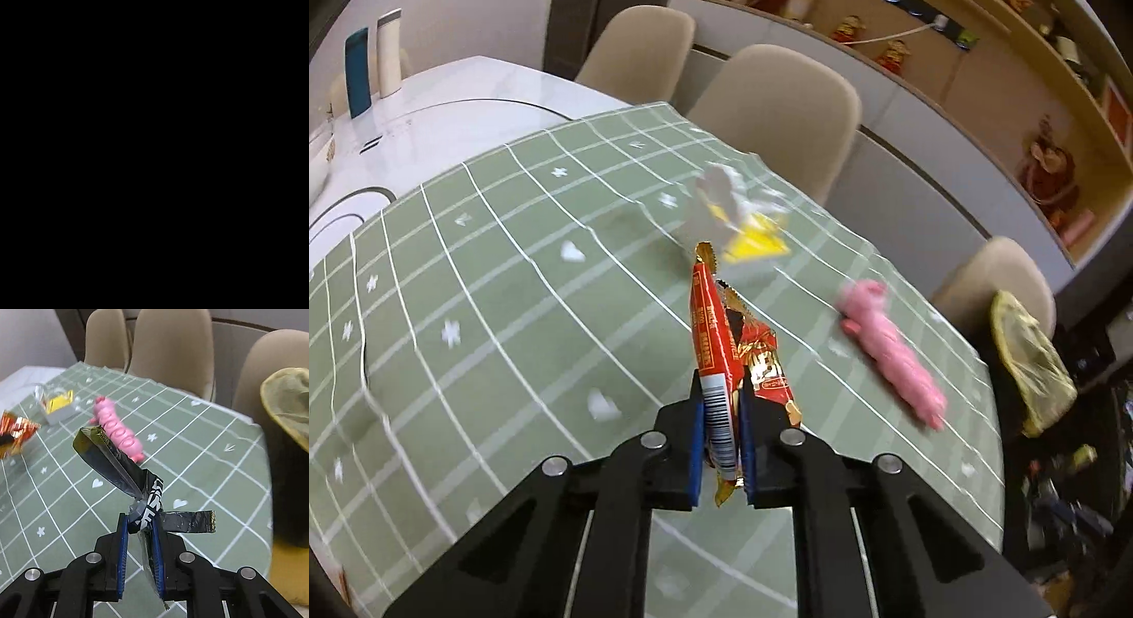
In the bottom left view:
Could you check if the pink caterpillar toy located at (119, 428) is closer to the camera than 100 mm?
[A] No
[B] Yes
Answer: [A] No
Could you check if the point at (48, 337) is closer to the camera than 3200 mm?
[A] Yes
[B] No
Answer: [A] Yes
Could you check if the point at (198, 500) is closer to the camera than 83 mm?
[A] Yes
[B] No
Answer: [B] No
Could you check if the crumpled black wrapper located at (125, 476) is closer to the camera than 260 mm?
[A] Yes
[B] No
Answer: [A] Yes
